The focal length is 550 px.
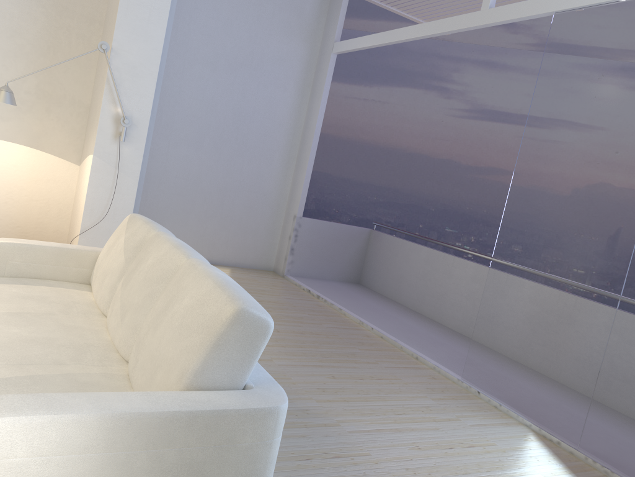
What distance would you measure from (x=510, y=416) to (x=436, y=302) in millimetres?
2407

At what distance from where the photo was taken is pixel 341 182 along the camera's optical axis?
32.9 feet

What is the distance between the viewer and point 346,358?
4139 mm

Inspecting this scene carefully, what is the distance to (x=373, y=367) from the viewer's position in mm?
4072

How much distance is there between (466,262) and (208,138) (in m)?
3.19

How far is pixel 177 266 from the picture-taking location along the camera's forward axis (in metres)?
2.25

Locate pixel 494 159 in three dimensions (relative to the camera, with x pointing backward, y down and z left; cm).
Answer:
(-909, -131, -293)

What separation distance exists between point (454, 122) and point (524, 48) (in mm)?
1703

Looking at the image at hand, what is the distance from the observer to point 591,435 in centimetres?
321

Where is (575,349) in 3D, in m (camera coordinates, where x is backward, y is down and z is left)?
(-3.37, 0.68, -1.58)

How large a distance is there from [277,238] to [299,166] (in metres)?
0.95

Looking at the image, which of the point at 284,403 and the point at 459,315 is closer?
the point at 284,403

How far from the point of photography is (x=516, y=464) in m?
2.96

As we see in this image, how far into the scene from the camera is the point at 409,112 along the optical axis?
9569mm

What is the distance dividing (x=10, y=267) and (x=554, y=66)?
3.67 metres

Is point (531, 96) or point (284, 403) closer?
point (284, 403)

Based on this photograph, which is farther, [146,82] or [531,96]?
[531,96]

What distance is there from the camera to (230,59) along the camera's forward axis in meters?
6.27

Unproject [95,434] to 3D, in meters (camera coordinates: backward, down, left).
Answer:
(-1.40, 0.50, 0.56)

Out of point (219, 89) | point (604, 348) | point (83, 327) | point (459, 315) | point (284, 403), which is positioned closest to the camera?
point (284, 403)

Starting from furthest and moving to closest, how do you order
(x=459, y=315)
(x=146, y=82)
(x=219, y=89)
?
1. (x=219, y=89)
2. (x=459, y=315)
3. (x=146, y=82)

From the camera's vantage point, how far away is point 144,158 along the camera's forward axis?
490cm

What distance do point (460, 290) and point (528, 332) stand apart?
2.07m
